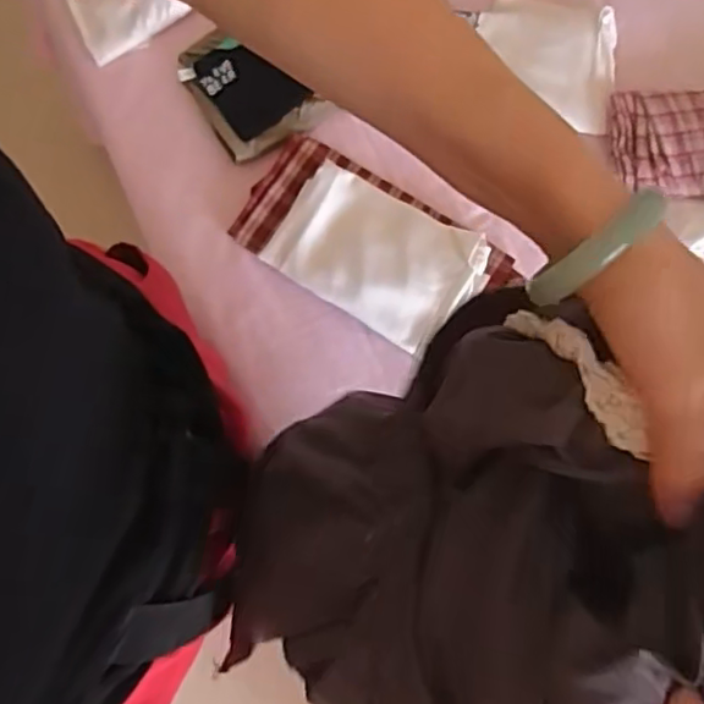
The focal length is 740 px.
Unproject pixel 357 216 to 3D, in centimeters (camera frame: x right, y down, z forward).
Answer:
(0.7, -17.1, 91.0)

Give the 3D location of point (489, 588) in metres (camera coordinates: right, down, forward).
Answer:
(0.055, 0.092, 0.309)

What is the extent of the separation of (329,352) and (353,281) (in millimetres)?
95

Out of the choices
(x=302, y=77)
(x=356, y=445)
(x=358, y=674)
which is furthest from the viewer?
(x=356, y=445)

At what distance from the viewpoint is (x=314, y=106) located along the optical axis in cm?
93.8

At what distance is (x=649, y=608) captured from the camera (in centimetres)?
28.4

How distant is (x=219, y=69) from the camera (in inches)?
36.85

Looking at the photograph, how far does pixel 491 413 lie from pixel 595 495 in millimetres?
50

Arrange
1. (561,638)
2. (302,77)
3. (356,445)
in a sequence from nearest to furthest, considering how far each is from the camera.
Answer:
1. (561,638)
2. (302,77)
3. (356,445)

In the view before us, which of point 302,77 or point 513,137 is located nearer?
point 513,137

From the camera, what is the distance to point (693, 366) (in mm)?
256

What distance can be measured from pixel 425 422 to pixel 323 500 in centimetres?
9.8

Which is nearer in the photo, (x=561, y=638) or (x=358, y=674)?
(x=561, y=638)

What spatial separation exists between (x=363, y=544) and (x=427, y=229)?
0.586 m

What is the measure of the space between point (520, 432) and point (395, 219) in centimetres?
65.0

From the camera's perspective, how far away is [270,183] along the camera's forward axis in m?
0.931

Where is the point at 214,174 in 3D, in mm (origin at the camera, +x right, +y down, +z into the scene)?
(-177, -231, 936)

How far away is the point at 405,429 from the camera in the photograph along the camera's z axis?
0.385 m

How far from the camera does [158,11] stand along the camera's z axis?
931 mm

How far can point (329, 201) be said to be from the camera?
0.915m

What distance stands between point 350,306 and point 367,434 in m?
0.494

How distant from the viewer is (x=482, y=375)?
0.317 m

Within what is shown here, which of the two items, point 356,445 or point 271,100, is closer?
point 356,445
